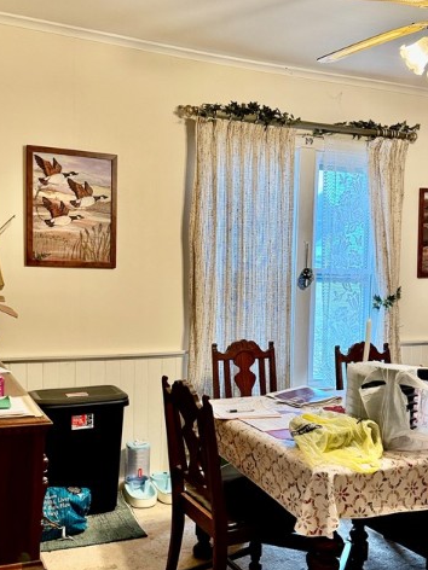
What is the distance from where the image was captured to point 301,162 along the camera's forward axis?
174 inches

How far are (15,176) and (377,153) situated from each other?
2.49 metres

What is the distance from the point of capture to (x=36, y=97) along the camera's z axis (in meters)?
3.69

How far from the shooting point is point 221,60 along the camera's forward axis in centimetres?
416

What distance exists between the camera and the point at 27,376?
3.69 m

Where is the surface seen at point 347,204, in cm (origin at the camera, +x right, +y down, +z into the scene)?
(95, -57, 458)

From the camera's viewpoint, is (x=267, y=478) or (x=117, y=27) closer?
(x=267, y=478)

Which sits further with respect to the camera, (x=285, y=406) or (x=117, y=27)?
(x=117, y=27)

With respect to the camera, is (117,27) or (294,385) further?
(294,385)

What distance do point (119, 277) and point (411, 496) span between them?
7.57 ft

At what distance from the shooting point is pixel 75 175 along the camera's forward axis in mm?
3785

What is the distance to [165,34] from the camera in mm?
3782

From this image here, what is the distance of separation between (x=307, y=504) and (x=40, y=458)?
33.9 inches

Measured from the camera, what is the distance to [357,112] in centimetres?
461

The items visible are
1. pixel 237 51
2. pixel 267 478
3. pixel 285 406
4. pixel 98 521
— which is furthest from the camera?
pixel 237 51

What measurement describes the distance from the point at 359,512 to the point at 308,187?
2.77 m

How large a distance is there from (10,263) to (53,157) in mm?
664

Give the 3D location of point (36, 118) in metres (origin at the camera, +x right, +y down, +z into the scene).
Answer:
(-1.01, -0.95, 3.70)

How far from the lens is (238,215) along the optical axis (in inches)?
163

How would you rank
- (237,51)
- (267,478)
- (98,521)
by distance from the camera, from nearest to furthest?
1. (267,478)
2. (98,521)
3. (237,51)

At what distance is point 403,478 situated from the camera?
2.14 meters

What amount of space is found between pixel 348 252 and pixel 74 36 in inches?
91.1

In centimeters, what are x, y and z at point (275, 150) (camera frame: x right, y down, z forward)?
(40, -89, 425)
